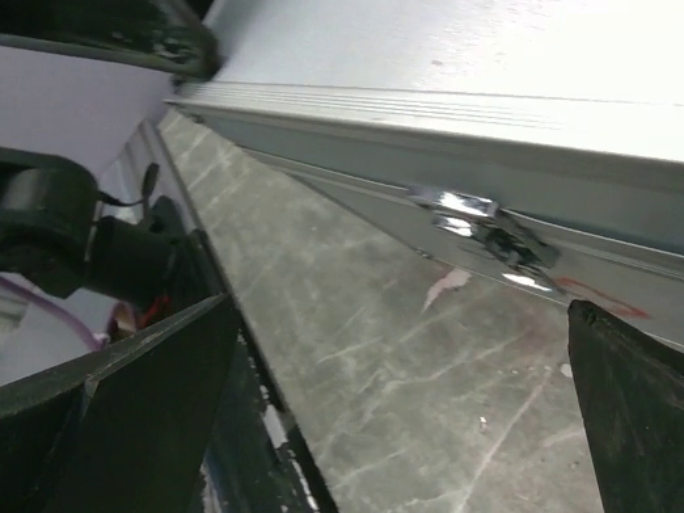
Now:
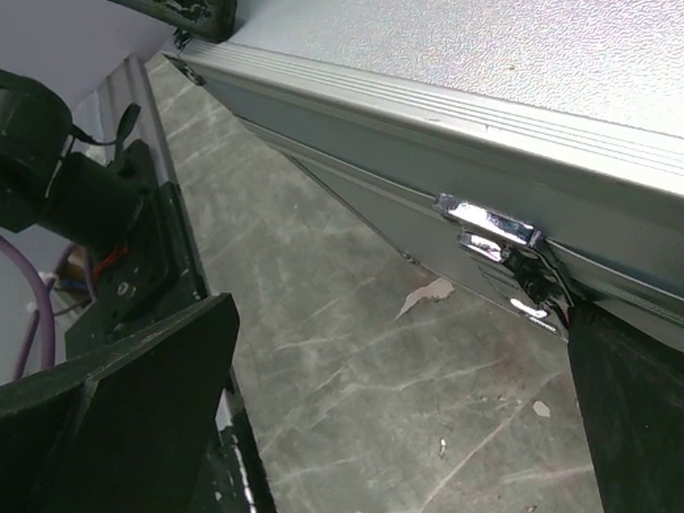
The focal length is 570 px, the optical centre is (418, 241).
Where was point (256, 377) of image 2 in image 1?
[302, 392]
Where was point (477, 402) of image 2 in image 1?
[508, 376]
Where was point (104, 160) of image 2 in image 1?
[134, 220]
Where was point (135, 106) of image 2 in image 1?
[154, 165]
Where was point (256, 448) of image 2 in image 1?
[312, 458]
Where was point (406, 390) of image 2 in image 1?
[442, 377]
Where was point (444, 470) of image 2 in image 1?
[488, 445]
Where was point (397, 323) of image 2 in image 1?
[424, 317]
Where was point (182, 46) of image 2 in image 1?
[178, 91]
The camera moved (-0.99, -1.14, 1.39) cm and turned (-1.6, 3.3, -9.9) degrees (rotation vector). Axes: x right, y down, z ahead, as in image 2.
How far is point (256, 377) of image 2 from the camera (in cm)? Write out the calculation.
Same point in image 1: (302, 392)
Lens distortion: small
Corrected for the turn = (302, 392) rotated by (1.6, -3.3, 9.9) degrees = (245, 352)
Disparity in y = 352 - 377 = -25 px
Pixels from centre = 352 - 241 = 111 px
Depth = (focal length * move down - pixels from centre * move ahead) / disparity = (570 * (-1.14) - 111 * 1.39) / (-25) = (-649.8 - 154.29) / (-25) = -804.09 / (-25) = 32.2 cm
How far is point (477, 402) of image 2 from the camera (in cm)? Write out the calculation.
Same point in image 1: (508, 376)
Lens distortion: small
Corrected for the turn = (508, 376) rotated by (1.6, -3.3, 9.9) degrees = (452, 369)
Disparity in y = 369 - 402 = -33 px
Pixels from centre = 369 - 241 = 128 px
Depth = (focal length * move down - pixels from centre * move ahead) / disparity = (570 * (-1.14) - 128 * 1.39) / (-33) = (-649.8 - 177.92) / (-33) = -827.72 / (-33) = 25.1 cm
